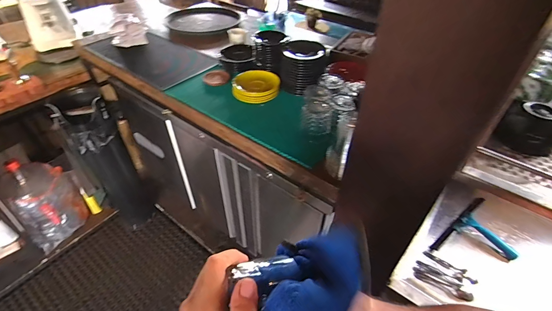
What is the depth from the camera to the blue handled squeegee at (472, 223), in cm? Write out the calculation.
Opposite edges: (429, 246), (518, 256)
Actual span across the line of sight ≈ 25.1 cm
Apparent span = √((518 - 429)² + (256 - 246)²) = 90 px
Focal length ≈ 290 px
Distance from the camera = focal length × actual span / apparent span = 290 × 25.1 / 90 = 80.9 cm
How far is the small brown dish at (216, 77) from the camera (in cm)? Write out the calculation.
Opposite edges: (202, 80), (229, 76)
Actual span across the line of sight ≈ 9.9 cm
Apparent span = √((229 - 202)² + (80 - 76)²) = 27 px
Distance from the camera = focal length × actual span / apparent span = 290 × 9.9 / 27 = 106.3 cm
